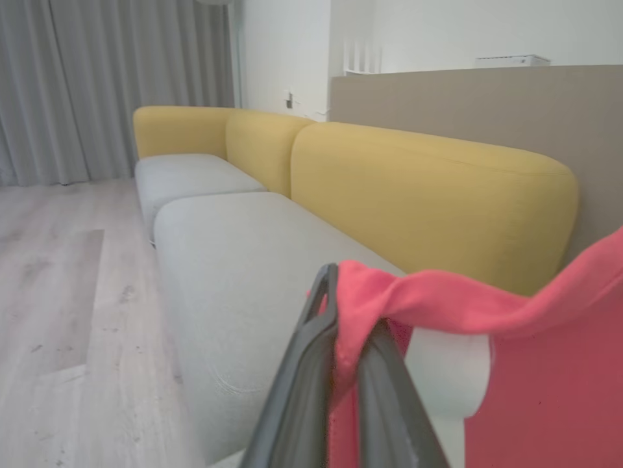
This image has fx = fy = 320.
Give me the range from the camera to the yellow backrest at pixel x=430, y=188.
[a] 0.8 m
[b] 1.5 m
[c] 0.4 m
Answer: a
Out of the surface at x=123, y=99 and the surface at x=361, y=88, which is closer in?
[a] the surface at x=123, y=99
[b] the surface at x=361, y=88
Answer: b
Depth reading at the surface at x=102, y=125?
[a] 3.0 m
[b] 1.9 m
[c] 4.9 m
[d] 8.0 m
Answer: a
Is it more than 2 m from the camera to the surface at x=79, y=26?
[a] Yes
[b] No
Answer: a
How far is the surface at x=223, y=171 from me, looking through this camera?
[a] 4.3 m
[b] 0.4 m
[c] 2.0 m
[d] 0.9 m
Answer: c
